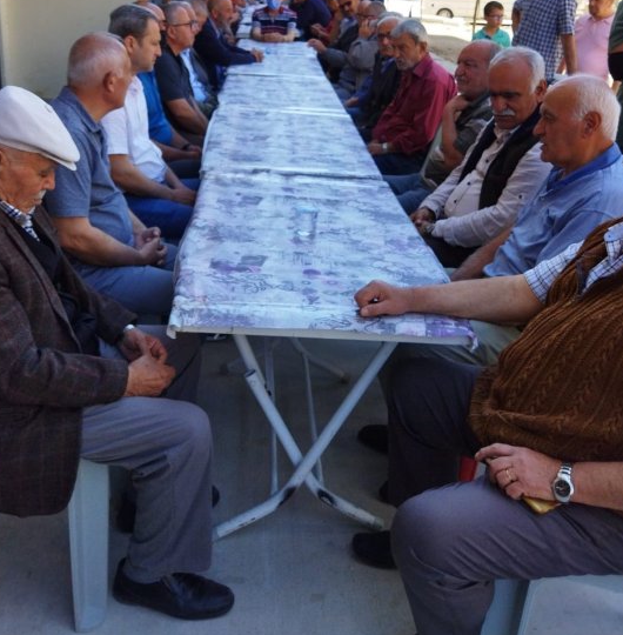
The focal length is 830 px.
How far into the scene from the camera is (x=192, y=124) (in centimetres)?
535

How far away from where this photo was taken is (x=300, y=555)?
246 cm

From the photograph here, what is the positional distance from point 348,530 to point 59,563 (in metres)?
0.85

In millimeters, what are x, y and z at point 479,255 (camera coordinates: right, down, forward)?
(622, -230, 3100)

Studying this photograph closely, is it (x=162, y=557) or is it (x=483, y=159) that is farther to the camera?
(x=483, y=159)

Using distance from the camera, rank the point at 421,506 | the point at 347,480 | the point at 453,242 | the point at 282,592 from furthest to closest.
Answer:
the point at 453,242 → the point at 347,480 → the point at 282,592 → the point at 421,506

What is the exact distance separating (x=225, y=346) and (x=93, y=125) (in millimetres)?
1346

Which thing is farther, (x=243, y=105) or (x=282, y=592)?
(x=243, y=105)

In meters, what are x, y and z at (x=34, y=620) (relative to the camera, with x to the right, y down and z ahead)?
(-0.71, 0.77, 2.15)

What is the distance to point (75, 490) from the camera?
2005 mm

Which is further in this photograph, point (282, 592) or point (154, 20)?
point (154, 20)

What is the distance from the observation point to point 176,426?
2.03 meters

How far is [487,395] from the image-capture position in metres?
2.15

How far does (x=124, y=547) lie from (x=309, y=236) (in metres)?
1.11

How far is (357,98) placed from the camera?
7.20m

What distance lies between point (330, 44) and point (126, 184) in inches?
291

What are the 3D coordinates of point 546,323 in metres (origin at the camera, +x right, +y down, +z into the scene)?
(0.56, 0.01, 1.98)

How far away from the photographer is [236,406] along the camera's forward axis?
3.27m

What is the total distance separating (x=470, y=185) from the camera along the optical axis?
358cm

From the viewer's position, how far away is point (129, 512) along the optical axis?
253 cm

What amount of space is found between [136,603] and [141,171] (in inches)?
87.4

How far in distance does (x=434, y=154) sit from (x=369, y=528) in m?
2.41

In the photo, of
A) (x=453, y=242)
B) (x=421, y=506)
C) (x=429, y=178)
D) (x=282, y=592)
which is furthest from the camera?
(x=429, y=178)
